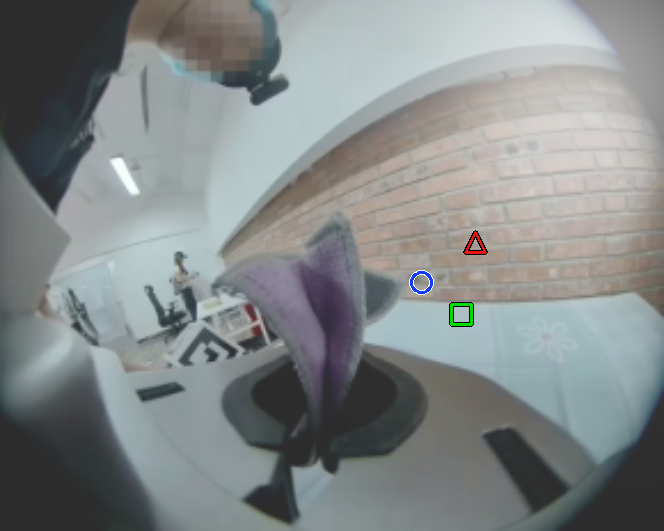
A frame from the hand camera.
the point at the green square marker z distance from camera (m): 0.367
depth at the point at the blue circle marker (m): 0.506
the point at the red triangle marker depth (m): 0.360
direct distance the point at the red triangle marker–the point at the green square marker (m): 0.216
